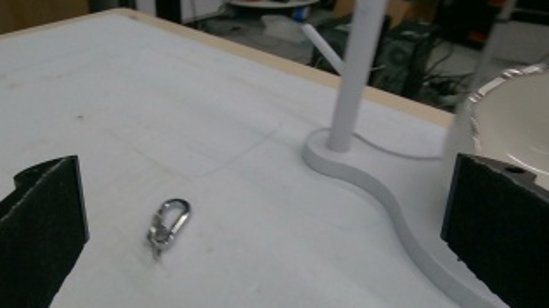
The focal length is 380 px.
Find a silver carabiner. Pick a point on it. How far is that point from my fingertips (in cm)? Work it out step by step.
Where the fingertips would meet: pixel (252, 175), depth ~ 11.2 cm
Silver carabiner: pixel (160, 236), depth ~ 25.7 cm
Forward = object depth - fingertip depth = 25.7 - 11.2 = 14.5 cm
Right of the fingertips ~ -5.2 cm
Down from the fingertips ~ 5.0 cm
Distance = sqrt(forward**2 + right**2 + down**2) = sqrt(14.5**2 + (-5.2)**2 + 5.0**2) = 16.2 cm
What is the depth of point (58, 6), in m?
1.852
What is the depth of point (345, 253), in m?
0.252
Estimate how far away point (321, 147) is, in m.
0.331
